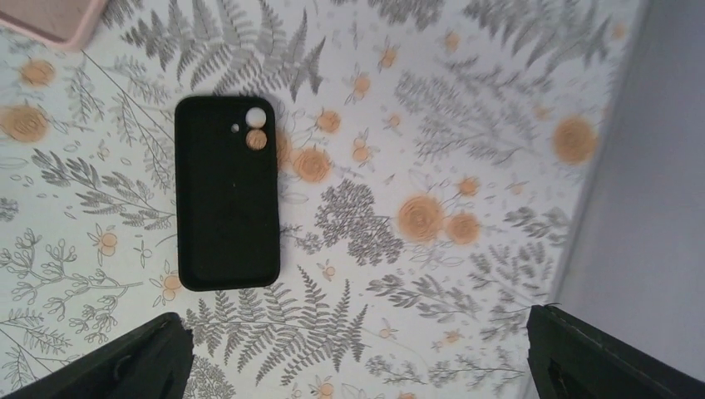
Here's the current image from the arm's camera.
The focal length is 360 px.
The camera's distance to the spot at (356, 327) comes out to 30.7 centimeters.
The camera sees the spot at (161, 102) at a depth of 27.9 centimeters.
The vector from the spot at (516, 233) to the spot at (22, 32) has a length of 42.6 centimeters.
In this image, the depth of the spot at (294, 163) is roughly 29.8 centimeters.
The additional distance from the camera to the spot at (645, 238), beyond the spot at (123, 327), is 4.6 centimeters.
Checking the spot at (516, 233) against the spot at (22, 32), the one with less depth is the spot at (22, 32).
